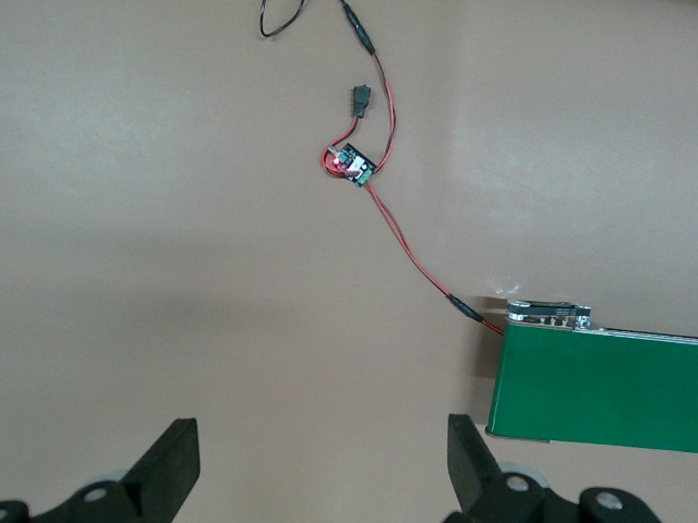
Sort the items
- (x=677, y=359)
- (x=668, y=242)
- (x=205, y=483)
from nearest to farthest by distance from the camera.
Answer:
(x=677, y=359), (x=668, y=242), (x=205, y=483)

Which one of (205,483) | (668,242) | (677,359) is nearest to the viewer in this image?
(677,359)

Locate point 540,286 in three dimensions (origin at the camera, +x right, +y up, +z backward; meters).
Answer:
(0.261, -0.027, -0.586)

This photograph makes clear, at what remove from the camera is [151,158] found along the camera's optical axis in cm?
54.6

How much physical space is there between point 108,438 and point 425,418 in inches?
18.13

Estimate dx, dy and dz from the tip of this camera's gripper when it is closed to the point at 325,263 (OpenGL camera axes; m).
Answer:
(-0.026, 0.067, -0.410)

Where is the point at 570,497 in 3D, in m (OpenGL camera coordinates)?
(0.332, -0.352, -0.637)

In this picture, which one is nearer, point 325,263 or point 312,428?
point 325,263

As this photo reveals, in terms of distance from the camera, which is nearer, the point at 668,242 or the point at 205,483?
the point at 668,242

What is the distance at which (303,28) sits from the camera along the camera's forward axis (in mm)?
526

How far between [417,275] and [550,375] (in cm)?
21.1

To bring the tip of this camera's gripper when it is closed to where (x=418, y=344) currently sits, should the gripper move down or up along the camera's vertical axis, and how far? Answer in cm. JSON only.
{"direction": "down", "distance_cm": 4.8}

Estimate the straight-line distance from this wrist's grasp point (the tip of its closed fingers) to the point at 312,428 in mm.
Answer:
482

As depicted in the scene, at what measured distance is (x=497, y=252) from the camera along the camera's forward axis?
57.7 cm

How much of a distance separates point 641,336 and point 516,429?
20.0cm

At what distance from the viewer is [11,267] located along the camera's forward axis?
1.846ft

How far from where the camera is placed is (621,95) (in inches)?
21.54

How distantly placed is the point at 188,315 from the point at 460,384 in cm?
39.6

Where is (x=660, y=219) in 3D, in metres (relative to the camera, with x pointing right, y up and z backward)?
(0.422, 0.064, -0.574)

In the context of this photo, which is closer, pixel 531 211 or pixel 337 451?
pixel 531 211

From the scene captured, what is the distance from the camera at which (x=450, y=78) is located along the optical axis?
0.54 metres

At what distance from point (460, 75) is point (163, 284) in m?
0.48

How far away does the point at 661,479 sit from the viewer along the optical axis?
63.7cm

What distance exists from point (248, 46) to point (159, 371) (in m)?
0.45

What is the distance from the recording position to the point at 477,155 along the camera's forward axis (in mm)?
556

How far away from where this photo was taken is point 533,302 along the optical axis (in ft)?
1.77

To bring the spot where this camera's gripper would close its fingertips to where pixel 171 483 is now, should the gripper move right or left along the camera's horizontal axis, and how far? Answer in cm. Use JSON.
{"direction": "left", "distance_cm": 4.5}
